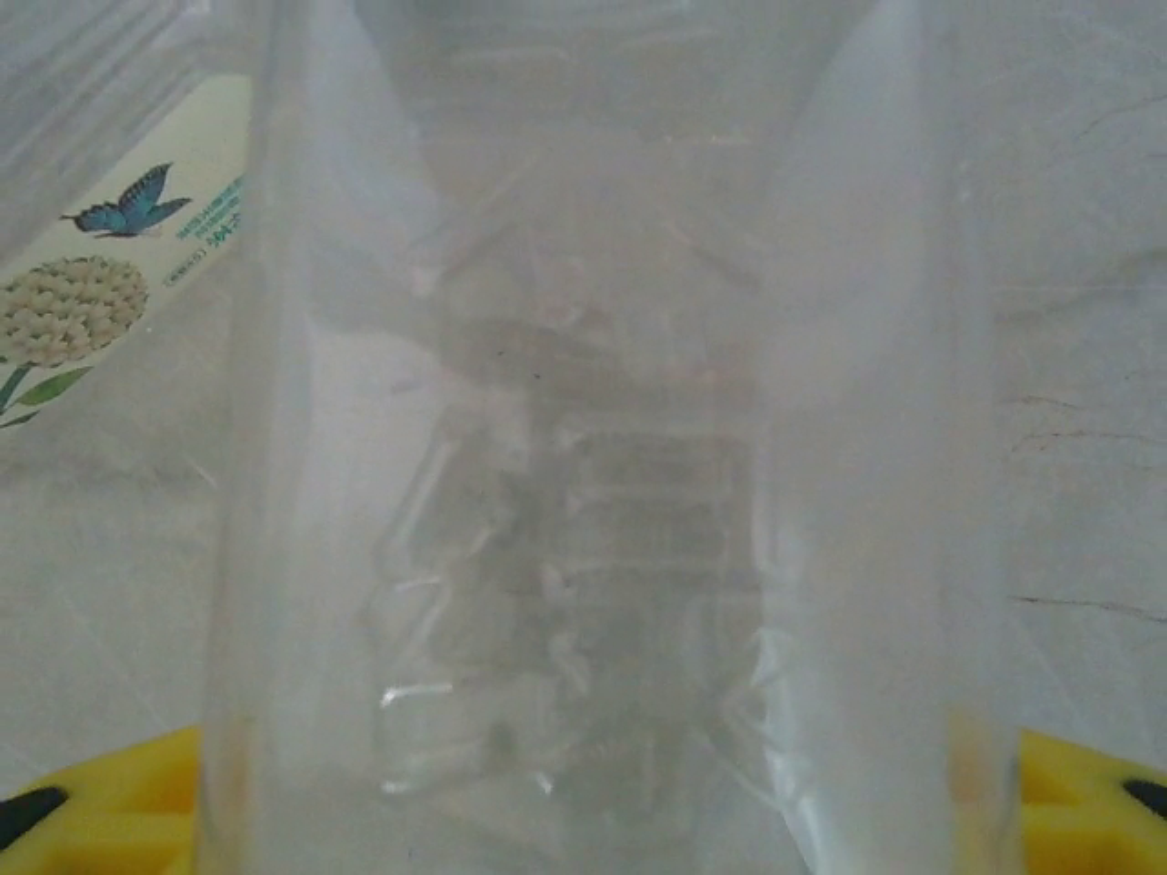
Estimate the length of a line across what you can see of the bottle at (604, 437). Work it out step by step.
Real size ≈ 13.7 cm
Endpoints: (237, 437), (985, 437)
Size in the image = 985 − 237 = 748 px
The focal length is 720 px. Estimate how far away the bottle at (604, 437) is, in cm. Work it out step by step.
Depth = focal length × real size ÷ size in the image = 720 × 13.7 ÷ 748 = 13.2 cm
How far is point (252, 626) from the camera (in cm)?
12.9
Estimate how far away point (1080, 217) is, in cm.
13.3
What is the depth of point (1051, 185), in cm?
13.4
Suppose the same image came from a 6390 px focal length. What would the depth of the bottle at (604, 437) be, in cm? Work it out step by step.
Depth = focal length × real size ÷ size in the image = 6390 × 13.7 ÷ 748 = 117.0 cm
